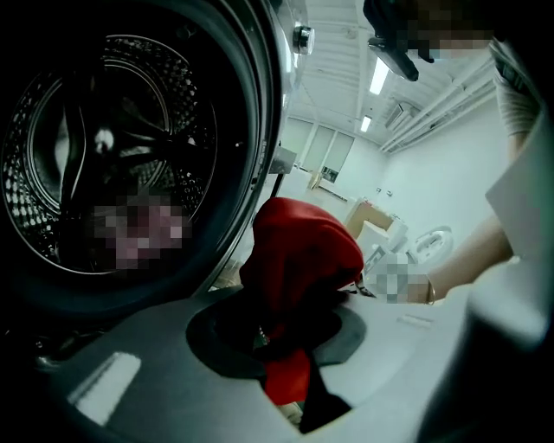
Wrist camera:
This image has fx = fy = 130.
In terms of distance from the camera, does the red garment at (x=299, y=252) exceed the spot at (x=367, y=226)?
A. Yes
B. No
B
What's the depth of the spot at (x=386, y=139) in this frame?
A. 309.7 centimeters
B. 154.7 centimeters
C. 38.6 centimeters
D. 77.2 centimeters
A
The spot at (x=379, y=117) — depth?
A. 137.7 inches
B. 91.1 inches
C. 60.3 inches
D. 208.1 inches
B
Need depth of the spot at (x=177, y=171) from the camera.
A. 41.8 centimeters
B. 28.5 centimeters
A
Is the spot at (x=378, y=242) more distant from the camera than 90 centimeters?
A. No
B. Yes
B
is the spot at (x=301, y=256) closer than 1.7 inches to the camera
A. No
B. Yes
A
